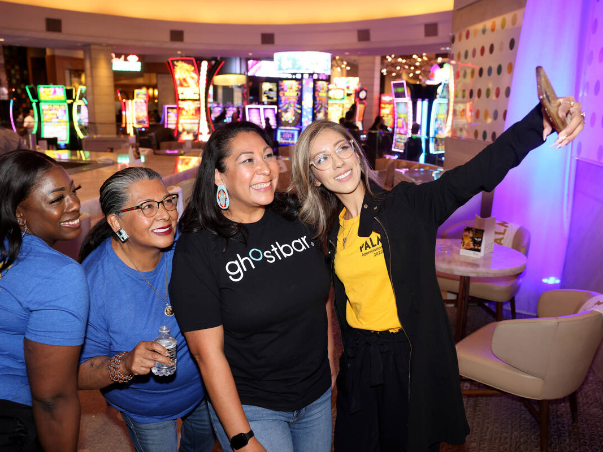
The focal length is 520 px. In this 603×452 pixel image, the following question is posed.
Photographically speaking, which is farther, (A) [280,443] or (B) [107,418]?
(B) [107,418]

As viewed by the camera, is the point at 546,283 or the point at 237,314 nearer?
the point at 237,314

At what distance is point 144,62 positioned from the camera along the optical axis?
20418mm

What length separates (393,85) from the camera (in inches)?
434

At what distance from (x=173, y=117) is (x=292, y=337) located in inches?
465

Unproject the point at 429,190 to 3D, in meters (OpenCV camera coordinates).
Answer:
(0.41, -0.12, 1.66)

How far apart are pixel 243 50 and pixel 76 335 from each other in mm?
12500

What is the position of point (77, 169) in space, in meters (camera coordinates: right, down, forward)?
(-2.26, -0.57, 5.20)

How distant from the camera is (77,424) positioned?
138cm

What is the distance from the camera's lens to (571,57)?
151 inches

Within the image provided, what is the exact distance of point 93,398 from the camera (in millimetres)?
3012

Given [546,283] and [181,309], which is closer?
[181,309]

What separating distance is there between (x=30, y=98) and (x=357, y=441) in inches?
477

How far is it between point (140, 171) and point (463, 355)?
1.90m

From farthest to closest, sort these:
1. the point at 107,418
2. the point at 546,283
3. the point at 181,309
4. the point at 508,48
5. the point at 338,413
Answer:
1. the point at 508,48
2. the point at 546,283
3. the point at 107,418
4. the point at 338,413
5. the point at 181,309

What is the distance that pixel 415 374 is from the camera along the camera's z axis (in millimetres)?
1660

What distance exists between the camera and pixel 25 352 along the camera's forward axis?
1.28 m

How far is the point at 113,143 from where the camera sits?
11178 mm

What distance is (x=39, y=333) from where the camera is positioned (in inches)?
49.3

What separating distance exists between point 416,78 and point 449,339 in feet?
84.6

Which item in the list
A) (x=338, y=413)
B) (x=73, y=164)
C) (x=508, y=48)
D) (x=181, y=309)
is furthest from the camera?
(x=73, y=164)

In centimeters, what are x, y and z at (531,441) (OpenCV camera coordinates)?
(118, 111, 266)

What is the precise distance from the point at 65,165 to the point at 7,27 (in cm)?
676
